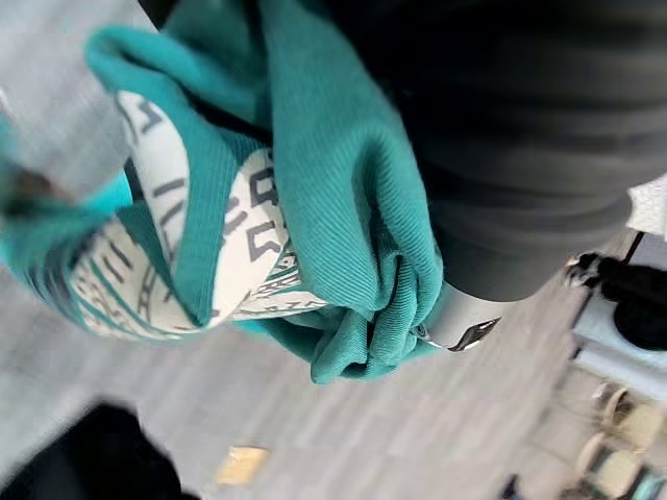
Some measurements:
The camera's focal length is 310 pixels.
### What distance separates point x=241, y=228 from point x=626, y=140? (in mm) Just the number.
73

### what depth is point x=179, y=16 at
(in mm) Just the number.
69

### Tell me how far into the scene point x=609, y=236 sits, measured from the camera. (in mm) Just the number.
75

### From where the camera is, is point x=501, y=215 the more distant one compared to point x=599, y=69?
yes

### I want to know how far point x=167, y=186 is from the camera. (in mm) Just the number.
61

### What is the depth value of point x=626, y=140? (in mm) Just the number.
56

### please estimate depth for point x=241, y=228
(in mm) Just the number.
63

